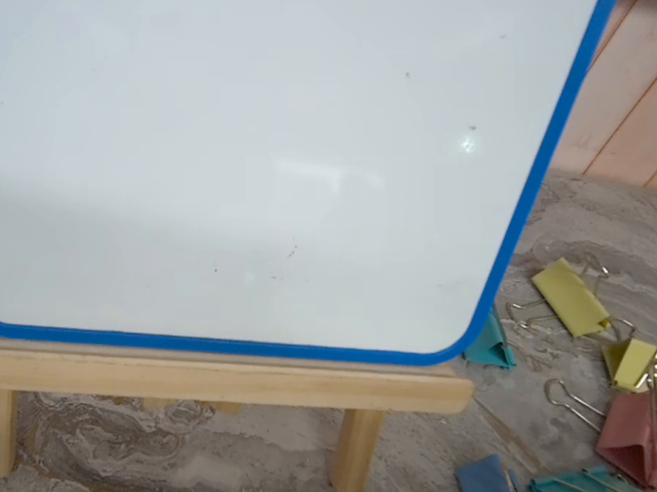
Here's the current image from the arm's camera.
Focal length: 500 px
Checking: how far is point (113, 41) from my camera right now?
14.5 centimetres
Depth ordering question: point (560, 204) in front of point (354, 219) relative to the camera? Reply YES or NO.
NO
How far is it from point (548, 14) over to point (290, 289)?
11.5 centimetres
Give an estimate of the distance between point (315, 140) and point (113, 41).
7.1 centimetres
What distance separates point (290, 289) from the camera?
19.3 centimetres
What's the depth to point (315, 140)?
17.6 centimetres
Point (308, 416) is how far from the camera?
27.8 centimetres
